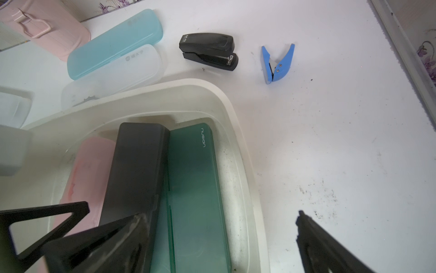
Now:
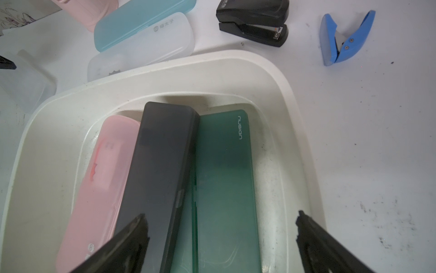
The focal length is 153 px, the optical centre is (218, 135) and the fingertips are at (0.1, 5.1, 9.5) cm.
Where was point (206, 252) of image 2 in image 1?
[181, 246]
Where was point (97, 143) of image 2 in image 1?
[74, 165]
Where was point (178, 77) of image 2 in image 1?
[147, 100]
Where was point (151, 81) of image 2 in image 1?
[124, 105]
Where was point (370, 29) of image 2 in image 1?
[292, 58]
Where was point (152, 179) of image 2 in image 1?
[129, 190]
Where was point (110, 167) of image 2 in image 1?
[88, 185]
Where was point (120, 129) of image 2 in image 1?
[97, 149]
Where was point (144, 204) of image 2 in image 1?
[122, 213]
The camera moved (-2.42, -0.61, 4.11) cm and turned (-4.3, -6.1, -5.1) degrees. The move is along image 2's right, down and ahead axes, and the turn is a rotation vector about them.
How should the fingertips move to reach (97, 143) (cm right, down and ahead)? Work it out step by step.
In image 1: (74, 165)
Lens distortion: small
With the camera's turn undone = (74, 165) rotated by (4.3, 6.1, 5.1) degrees = (102, 140)
Shift in x = 102 - 97 = 5 px, too small to triangulate
Estimated depth ≈ 23.0 cm
Right of the camera ≈ -18.3 cm
Down from the camera ≈ 1.1 cm
Offset = (right, down, depth) - fingertips = (-18.3, 1.1, 23.0) - (0.1, 5.1, 9.5) = (-18.4, -4.0, 13.5) cm
Would closing now pinch that exact spot? no
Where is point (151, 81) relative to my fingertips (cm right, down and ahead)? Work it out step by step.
In image 1: (124, 105)
Lens distortion: small
With the camera's turn undone = (124, 105) rotated by (4.3, 6.1, 5.1) degrees = (147, 88)
Shift in y = 88 - 81 = 7 px, too small to triangulate
Estimated depth ≈ 19.3 cm
Right of the camera ≈ -8.4 cm
Down from the camera ≈ -6.4 cm
Offset = (right, down, depth) - fingertips = (-8.4, -6.4, 19.3) - (0.1, 5.1, 9.5) = (-8.5, -11.5, 9.8) cm
Would closing now pinch that exact spot? no
